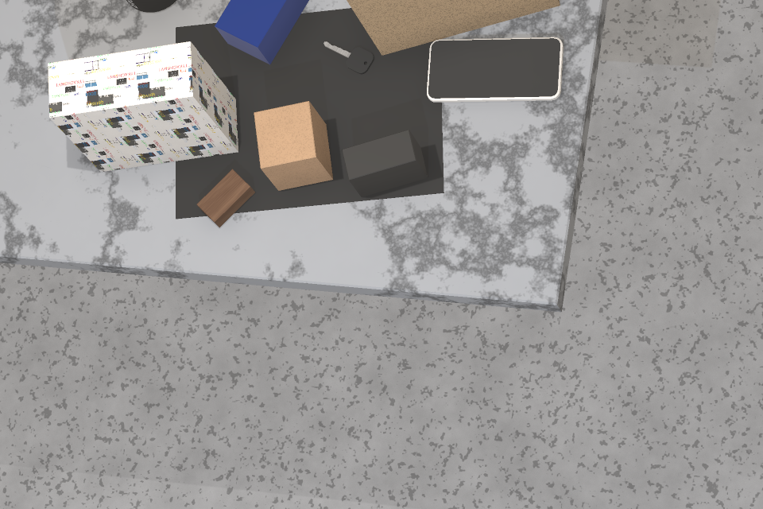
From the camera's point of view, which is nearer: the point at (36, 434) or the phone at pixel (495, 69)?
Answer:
phone at pixel (495, 69)
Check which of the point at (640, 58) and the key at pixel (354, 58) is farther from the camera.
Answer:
point at (640, 58)
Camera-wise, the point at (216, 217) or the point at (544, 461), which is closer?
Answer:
point at (216, 217)
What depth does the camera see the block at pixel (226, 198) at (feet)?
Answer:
11.5
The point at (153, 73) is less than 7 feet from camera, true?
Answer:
no
